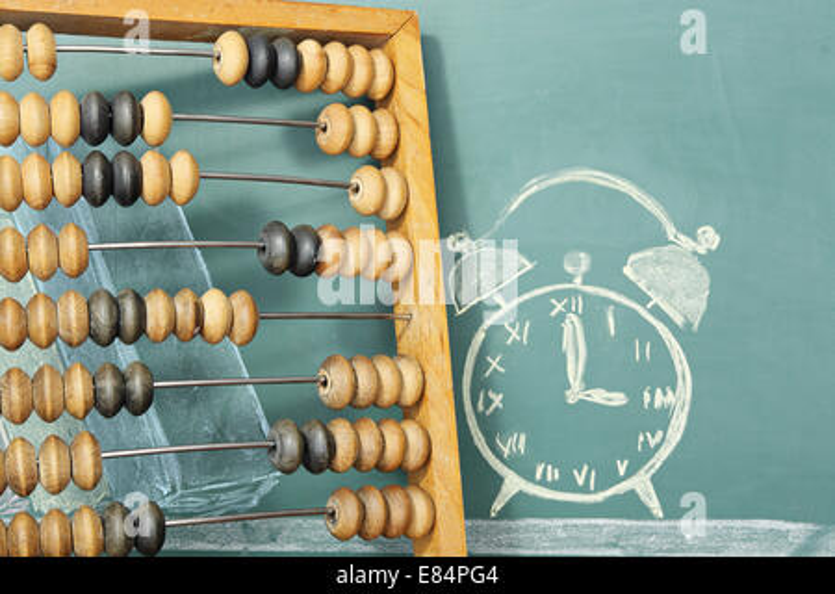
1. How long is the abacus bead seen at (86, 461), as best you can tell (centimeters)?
2.4
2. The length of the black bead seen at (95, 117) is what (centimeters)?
2.3
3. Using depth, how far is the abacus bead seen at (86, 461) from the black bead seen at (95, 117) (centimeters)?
14.9
